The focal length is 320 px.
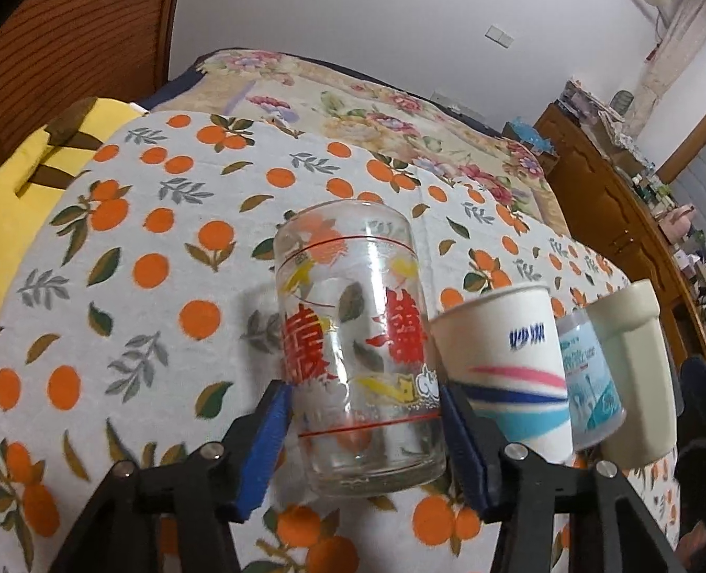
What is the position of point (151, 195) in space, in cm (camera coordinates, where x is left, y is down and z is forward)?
(12.5, -5.8, 16.6)

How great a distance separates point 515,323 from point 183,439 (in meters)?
0.149

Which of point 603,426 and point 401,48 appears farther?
point 401,48

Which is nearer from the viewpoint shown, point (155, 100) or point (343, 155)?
point (343, 155)

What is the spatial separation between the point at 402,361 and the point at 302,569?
10.1 centimetres

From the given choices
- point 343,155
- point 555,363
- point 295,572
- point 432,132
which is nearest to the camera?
point 295,572

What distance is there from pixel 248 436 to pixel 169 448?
0.189ft

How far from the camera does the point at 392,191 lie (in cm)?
24.3

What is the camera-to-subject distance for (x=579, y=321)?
0.507 ft

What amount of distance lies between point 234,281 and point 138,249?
59 millimetres

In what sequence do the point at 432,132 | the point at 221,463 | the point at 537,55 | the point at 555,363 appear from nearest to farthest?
the point at 221,463
the point at 555,363
the point at 432,132
the point at 537,55

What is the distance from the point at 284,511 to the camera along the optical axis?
0.108m

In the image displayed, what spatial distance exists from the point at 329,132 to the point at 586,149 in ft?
5.222

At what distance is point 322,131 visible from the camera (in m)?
0.749

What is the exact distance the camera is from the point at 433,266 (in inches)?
8.41

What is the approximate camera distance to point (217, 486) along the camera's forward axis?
2.54 inches

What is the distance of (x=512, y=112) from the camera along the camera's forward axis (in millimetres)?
1817

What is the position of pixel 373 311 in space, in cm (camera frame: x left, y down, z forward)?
(-0.7, 0.8, 10.5)

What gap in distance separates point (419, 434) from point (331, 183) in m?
0.181

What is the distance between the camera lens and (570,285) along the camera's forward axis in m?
0.279

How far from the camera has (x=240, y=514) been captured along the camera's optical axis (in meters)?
0.059

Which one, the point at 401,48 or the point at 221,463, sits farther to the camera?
the point at 401,48

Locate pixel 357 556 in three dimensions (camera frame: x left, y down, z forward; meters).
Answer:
(0.000, 0.117, 0.104)
